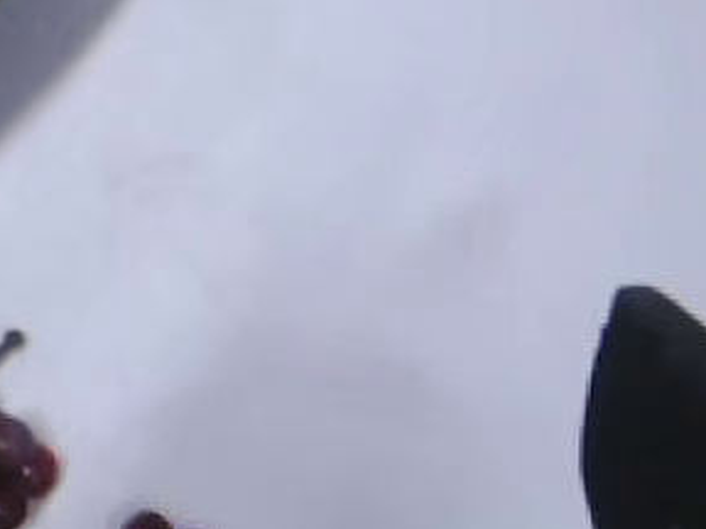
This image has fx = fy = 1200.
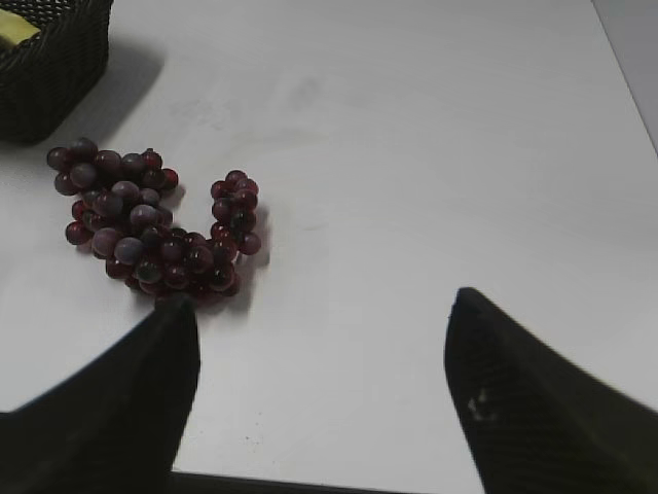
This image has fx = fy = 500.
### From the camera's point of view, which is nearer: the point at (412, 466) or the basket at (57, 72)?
That would be the point at (412, 466).

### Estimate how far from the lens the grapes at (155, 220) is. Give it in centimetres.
Maybe 34.2 cm.

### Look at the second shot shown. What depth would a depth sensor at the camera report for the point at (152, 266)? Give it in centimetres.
About 32.0 cm.

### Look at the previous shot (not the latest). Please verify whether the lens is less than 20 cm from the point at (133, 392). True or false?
False.

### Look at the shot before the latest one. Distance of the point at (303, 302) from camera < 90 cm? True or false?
True.

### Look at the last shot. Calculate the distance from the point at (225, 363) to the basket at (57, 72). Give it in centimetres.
Just about 27.3 cm.

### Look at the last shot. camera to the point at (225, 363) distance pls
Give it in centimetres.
It's about 33.7 cm away.

